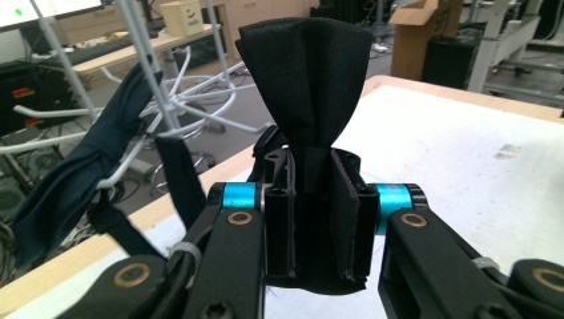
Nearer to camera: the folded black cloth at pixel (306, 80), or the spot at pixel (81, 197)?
The nearer one is the folded black cloth at pixel (306, 80).
